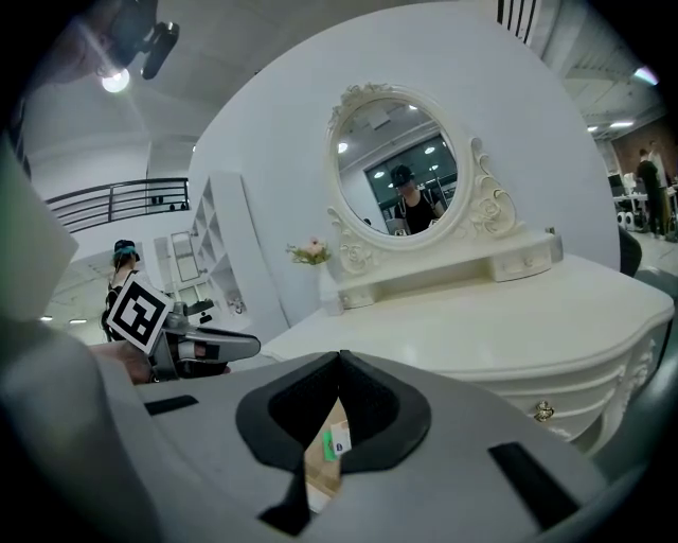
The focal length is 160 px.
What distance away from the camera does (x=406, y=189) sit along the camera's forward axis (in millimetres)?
506

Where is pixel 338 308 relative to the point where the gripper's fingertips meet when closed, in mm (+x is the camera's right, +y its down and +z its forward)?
(1, 72, 453)

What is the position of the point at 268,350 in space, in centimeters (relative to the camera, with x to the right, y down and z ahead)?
(-22.9, 24.9, 46.0)

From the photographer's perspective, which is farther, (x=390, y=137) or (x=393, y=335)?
(x=390, y=137)

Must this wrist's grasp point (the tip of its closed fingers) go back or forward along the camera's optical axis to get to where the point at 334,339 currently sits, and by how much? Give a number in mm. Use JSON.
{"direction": "forward", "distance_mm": 296}

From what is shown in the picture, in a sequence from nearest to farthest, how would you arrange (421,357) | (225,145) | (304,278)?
(421,357)
(304,278)
(225,145)

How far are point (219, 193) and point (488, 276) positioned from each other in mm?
1494

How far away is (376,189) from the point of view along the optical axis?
0.56 meters

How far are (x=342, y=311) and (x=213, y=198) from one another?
111.9cm

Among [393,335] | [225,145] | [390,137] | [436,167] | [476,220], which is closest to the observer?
[393,335]

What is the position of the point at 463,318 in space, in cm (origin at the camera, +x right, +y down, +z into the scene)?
(24.5, 9.1, 26.6)

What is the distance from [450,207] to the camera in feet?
1.40

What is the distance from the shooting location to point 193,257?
4.528ft

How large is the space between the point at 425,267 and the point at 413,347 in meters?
0.25

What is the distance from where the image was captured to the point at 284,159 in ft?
2.52

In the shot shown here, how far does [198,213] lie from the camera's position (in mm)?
1196

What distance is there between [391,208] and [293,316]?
0.91 m

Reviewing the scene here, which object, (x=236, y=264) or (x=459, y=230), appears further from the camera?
(x=236, y=264)

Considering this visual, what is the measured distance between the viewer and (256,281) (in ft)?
3.35

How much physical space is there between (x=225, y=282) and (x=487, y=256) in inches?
71.63

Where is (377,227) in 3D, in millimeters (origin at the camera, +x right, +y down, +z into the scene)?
(144, -173, 590)

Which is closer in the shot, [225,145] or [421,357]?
[421,357]

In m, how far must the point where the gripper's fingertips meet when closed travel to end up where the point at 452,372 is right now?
0.19

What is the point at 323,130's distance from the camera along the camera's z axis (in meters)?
0.60

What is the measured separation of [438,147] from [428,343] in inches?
23.18

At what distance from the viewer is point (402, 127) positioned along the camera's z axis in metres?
0.44

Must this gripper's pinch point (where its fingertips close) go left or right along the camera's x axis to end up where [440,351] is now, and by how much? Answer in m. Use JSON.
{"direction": "right", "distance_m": 0.167}
